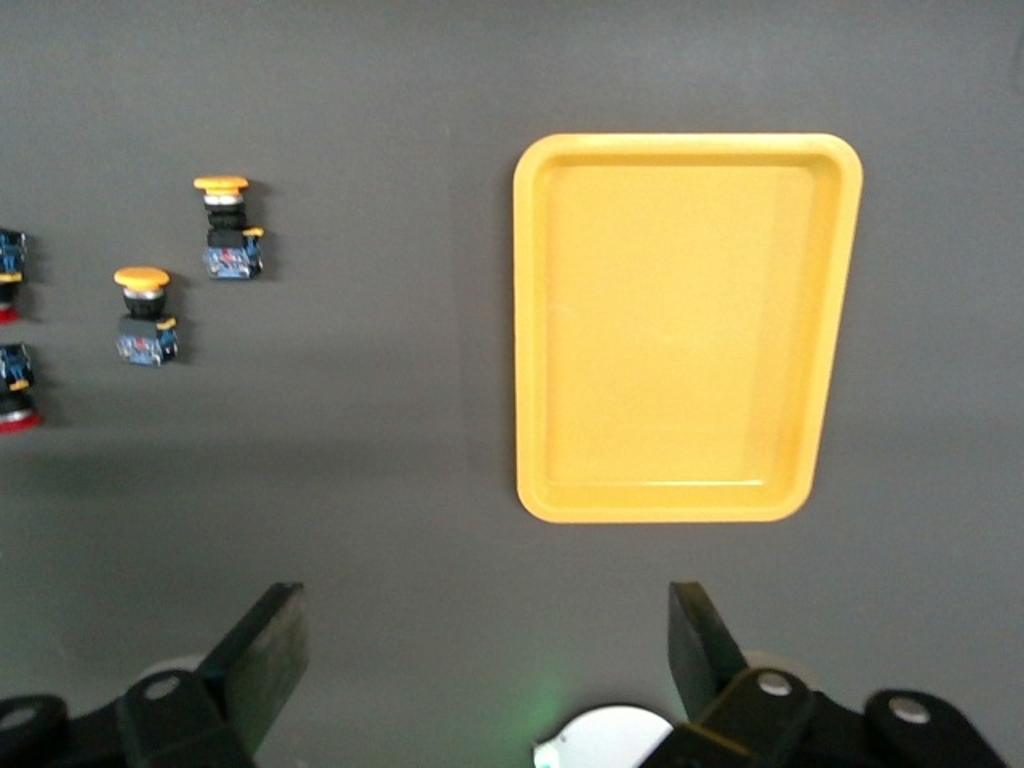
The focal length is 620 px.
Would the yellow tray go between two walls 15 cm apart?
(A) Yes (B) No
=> B
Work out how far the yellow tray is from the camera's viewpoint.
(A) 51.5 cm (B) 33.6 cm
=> A
